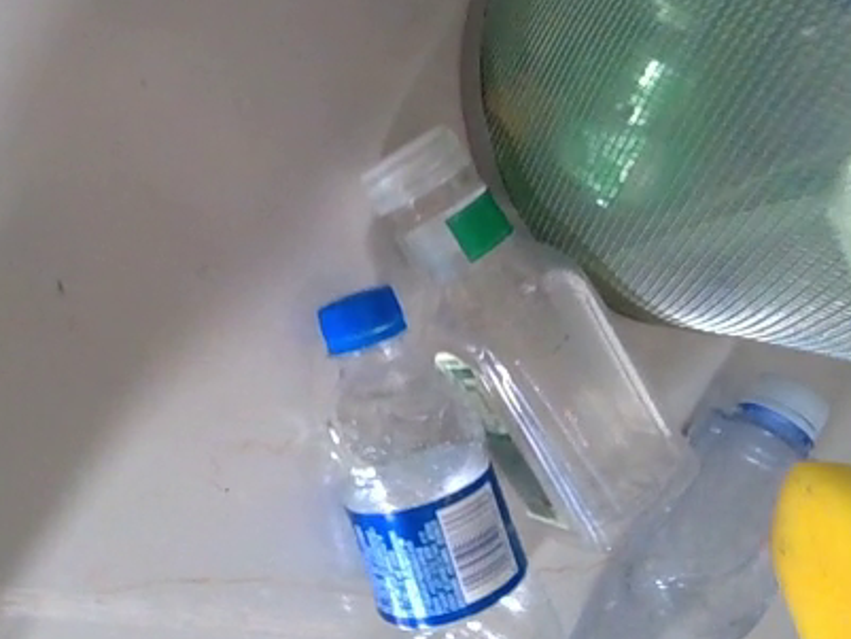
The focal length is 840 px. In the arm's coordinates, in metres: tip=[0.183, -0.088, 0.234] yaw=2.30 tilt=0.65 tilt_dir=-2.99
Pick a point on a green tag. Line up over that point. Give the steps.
Green tag: at (478, 228)
Spot straight below the gripper: (117, 349)
Offset right in the picture ≈ 0.124 m
Offset up in the picture ≈ 0.041 m
Picture right, in the arm's axes = (cos(yaw), sin(yaw)) = (cos(2.30), sin(2.30)) = (-0.666, 0.746)
Picture up, in the arm's axes = (-sin(yaw), cos(yaw)) = (-0.746, -0.666)
Move = offset right × picture right + offset up × picture up = 0.124 × (-0.666, 0.746) + 0.041 × (-0.746, -0.666) = (-0.113, 0.065) m
Target = tip + move = (0.183, -0.088) + (-0.113, 0.065) = (0.070, -0.023) m
Distance to move = √((-0.113)² + 0.065²) = 0.130 m
Lined up already (within 0.02 m)? 0.130 ≥ 0.02, so no
